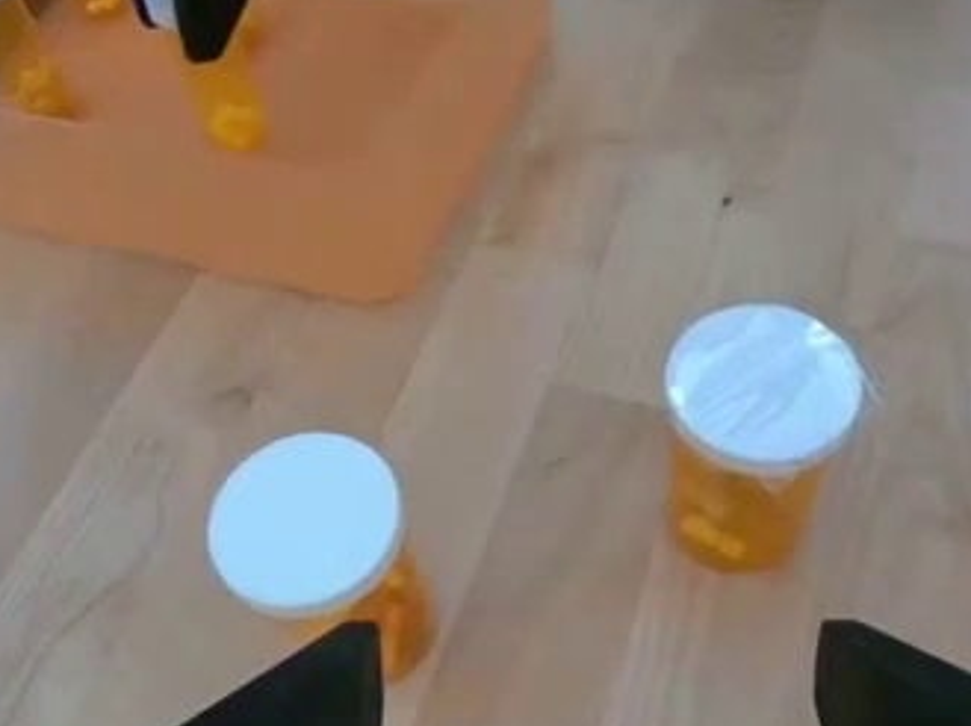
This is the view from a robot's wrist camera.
> distance the bottle at (762, 379) and the orange tray at (402, 48)
About 26.1 centimetres, straight-line.
> Is the white cap at (305, 512)'s width under 6 centimetres?
yes
> Set the gripper width for the bottle at (762, 379): how wide is it?
3.8 centimetres wide.
